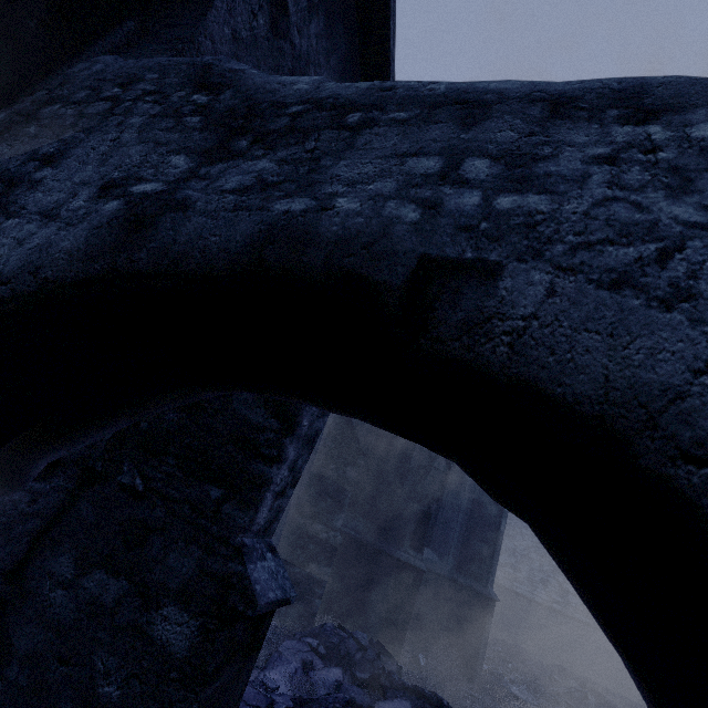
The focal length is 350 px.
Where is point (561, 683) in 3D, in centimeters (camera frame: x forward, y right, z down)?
(1326, 777, 1233)

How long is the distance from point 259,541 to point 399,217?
2.18 metres

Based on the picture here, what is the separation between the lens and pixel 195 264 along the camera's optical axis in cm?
89

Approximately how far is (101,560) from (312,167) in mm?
2329

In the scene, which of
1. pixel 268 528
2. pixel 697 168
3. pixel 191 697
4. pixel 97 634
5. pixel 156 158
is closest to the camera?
pixel 697 168

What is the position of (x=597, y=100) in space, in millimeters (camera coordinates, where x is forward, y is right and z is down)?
(939, 647, -673)

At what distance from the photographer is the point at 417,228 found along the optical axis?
79cm

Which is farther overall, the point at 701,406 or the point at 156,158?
the point at 156,158

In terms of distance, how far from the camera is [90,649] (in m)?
1.78

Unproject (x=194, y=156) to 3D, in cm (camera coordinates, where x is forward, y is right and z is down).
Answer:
(122, -55, -68)

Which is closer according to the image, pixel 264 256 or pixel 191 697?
pixel 264 256

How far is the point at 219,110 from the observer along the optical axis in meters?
1.35

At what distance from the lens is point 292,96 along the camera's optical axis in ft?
4.25

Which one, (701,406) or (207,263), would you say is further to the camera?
(207,263)

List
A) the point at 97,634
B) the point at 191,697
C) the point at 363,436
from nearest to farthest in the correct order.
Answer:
the point at 191,697 → the point at 97,634 → the point at 363,436

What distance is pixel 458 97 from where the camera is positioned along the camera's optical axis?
3.50 ft

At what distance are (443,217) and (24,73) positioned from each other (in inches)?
89.9

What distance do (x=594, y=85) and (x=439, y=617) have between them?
12021 millimetres

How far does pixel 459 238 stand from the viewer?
2.49ft

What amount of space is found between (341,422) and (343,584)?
163 inches

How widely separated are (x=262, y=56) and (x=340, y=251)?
9.30ft

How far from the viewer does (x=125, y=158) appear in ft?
4.16

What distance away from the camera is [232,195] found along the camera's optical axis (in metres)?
1.03
